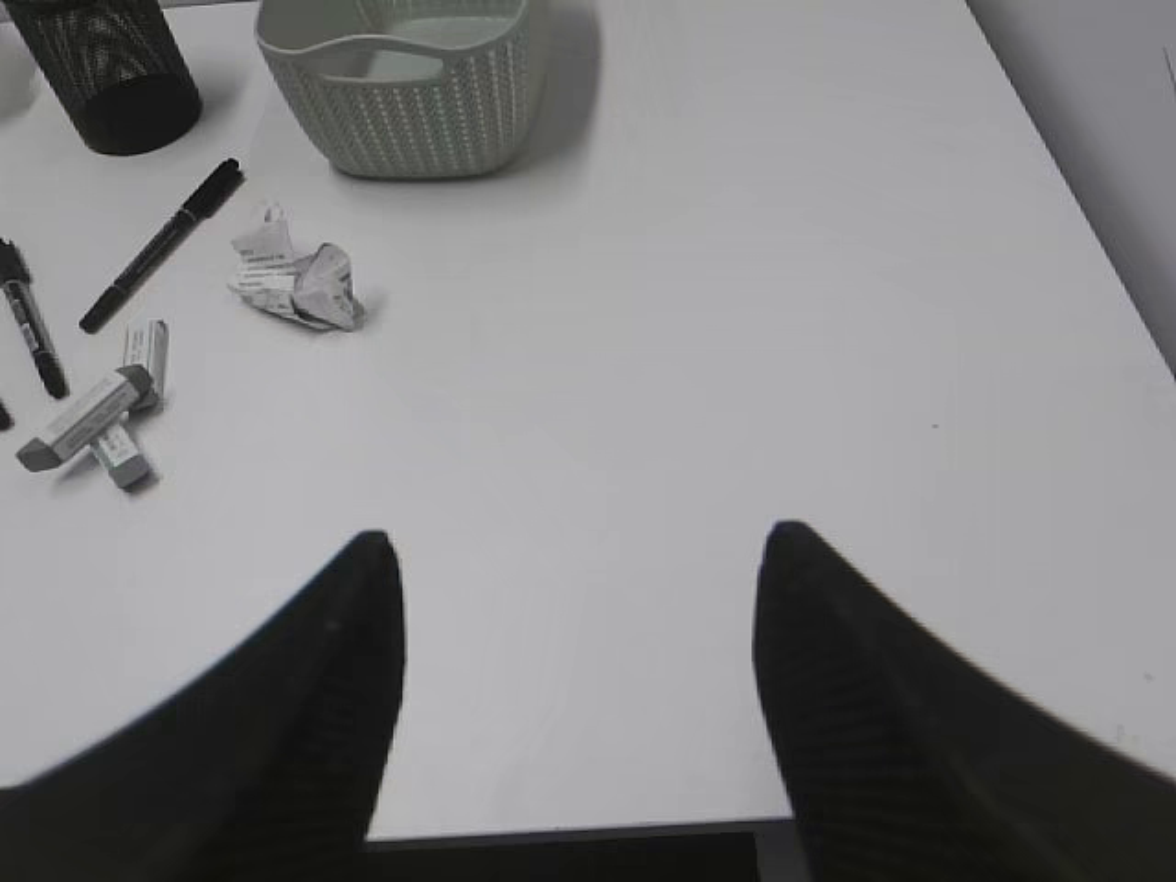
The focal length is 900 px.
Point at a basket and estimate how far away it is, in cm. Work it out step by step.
Position in the image: (401, 83)
Edges: (282, 90), (541, 90)
Size in pixels = 541 − 282 = 259 px
Actual size ≈ 14.1 cm
Distance from the camera = focal length × actual size ÷ size in pixels = 900 × 14.1 ÷ 259 = 49.0 cm
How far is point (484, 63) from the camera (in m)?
0.464
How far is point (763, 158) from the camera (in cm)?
52.9
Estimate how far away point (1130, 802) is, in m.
0.063
